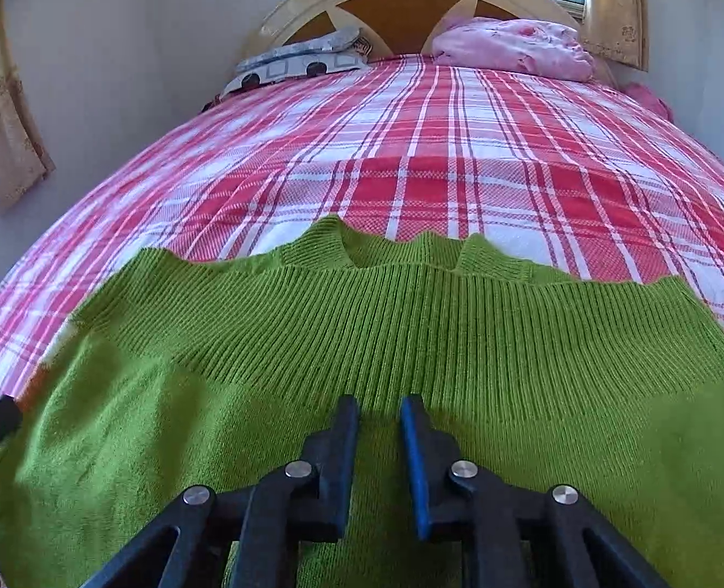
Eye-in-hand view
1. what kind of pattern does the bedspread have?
it has a plaid pattern of crossing stripes in red, pink and white.
2. Find the distance between the spot at column 506, row 487 and the camera.
6.2 centimetres.
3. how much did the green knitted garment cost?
i can't tell its price from a photo.
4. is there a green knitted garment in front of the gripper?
yes, there is
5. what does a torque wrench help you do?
it helps you tighten a bolt or nut to a specific torque.
